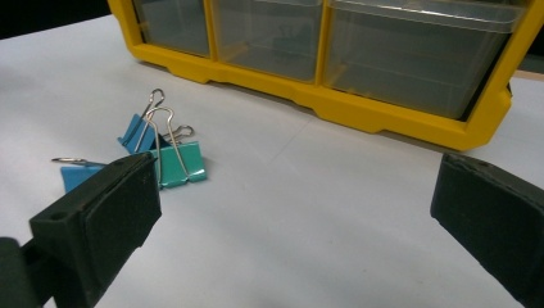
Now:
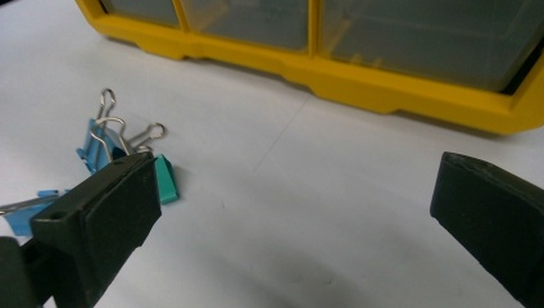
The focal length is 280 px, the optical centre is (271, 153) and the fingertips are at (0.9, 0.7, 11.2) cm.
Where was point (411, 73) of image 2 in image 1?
[393, 103]
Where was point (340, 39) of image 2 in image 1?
[339, 76]
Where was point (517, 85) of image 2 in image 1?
[468, 114]
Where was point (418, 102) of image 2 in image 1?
[399, 123]
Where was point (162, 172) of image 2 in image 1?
[195, 156]
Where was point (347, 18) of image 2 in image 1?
[343, 63]
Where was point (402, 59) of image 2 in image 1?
[386, 92]
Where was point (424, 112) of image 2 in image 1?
[403, 132]
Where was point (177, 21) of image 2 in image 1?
[208, 51]
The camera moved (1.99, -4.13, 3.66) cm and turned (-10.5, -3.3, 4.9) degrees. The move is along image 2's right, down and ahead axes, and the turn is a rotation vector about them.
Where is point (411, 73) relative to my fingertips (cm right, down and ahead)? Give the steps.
In image 1: (393, 103)
Lens distortion: small
Without the rotation = (393, 103) rotated by (10.5, 3.3, -4.9) degrees = (413, 33)
Disparity in y = 33 - 73 = -40 px
Pixels from centre = 33 - 153 = -120 px
Depth = (focal length * move down - pixels from centre * move ahead) / disparity = (280 * (-4.13) - (-120) * 3.66) / (-40) = (-1156.4 - (-439.2)) / (-40) = -717.2 / (-40) = 17.9 cm
Right of the camera = (x - centre x) * depth / focal length = (411 - 271) * 17.9 / 280 = 8.9 cm
Down from the camera = (y - centre y) * depth / focal length = (73 - 153) * 17.9 / 280 = -5.1 cm
From the fingertips = (right, down, depth) - fingertips = (8.9, -5.1, 17.9) - (0.9, 0.7, 11.2) = (8.0, -5.8, 6.7) cm
Would closing now pinch that exact spot? no
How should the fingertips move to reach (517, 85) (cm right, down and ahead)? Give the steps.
In image 1: (468, 114)
Lens distortion: small
Without the rotation = (468, 114) rotated by (10.5, 3.3, -4.9) degrees = (497, 37)
Disparity in y = 37 - 85 = -48 px
Pixels from centre = 37 - 153 = -116 px
Depth = (focal length * move down - pixels from centre * move ahead) / disparity = (280 * (-4.13) - (-116) * 3.66) / (-48) = (-1156.4 - (-424.56)) / (-48) = -731.84 / (-48) = 15.2 cm
Right of the camera ≈ 13.5 cm
Down from the camera ≈ -3.8 cm
From the fingertips = (right, down, depth) - fingertips = (13.5, -3.8, 15.2) - (0.9, 0.7, 11.2) = (12.6, -4.5, 4.0) cm
Would closing now pinch that exact spot? no
